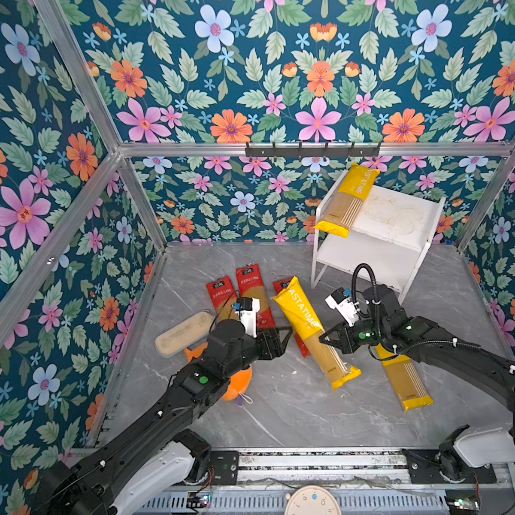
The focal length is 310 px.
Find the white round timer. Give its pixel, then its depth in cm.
(309, 499), 69.5 cm
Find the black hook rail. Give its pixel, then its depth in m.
(274, 152), 0.941 m
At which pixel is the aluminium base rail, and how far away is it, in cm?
(265, 465), 77.3 cm
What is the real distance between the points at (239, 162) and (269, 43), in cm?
34.2
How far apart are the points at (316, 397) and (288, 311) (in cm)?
25.5
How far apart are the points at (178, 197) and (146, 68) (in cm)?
41.1
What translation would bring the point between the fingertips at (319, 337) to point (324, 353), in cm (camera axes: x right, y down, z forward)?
1.1, 3.8, -0.7
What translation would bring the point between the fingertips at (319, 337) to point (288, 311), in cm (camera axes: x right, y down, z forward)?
-8.2, -6.3, 3.1
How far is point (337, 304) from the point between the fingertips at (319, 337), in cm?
11.3
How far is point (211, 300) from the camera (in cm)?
105.7
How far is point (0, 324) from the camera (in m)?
0.566
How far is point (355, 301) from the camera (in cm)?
74.4
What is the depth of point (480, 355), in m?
0.519
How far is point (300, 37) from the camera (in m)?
0.734
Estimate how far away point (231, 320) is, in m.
0.630
